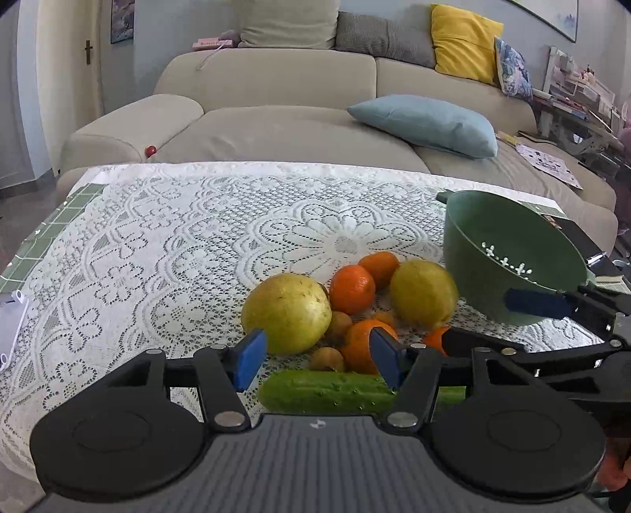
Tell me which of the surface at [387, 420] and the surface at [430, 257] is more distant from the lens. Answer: The surface at [430, 257].
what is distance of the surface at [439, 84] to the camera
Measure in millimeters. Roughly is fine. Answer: 1104 millimetres.
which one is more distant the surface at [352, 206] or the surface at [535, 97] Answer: The surface at [535, 97].
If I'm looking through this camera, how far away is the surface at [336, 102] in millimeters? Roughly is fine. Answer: 1113 millimetres.
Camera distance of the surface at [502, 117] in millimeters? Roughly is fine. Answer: 1163 millimetres.
